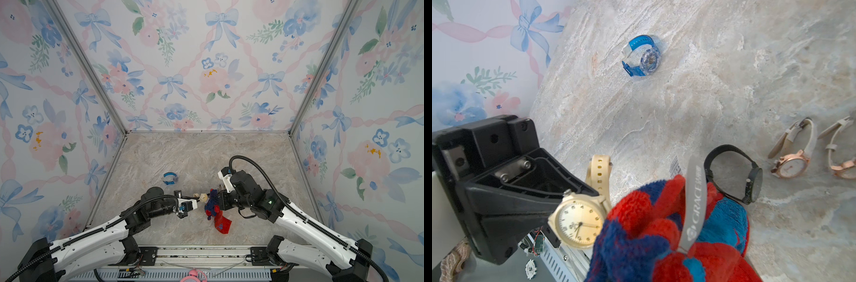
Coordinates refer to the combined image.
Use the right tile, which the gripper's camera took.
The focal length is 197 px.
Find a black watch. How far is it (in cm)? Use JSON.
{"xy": [753, 180], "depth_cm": 22.2}
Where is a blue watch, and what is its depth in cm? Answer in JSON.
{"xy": [644, 58], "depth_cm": 34.6}
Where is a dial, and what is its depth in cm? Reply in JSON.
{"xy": [578, 225], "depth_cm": 11.8}
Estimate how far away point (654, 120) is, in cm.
35.5
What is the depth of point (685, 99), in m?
0.33
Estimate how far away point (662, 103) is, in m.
0.35
